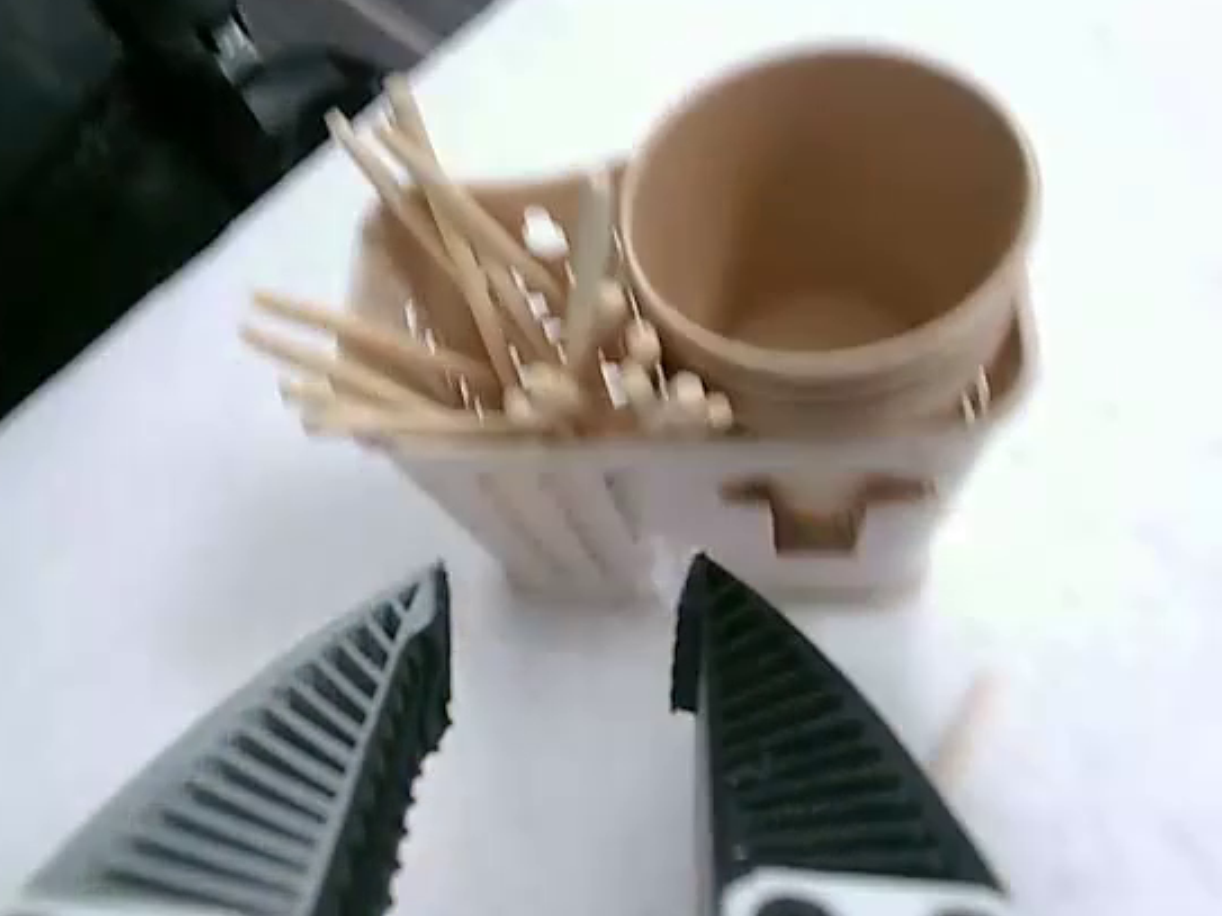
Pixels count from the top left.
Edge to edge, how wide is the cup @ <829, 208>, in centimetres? 6.6
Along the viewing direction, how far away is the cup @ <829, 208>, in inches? 8.6
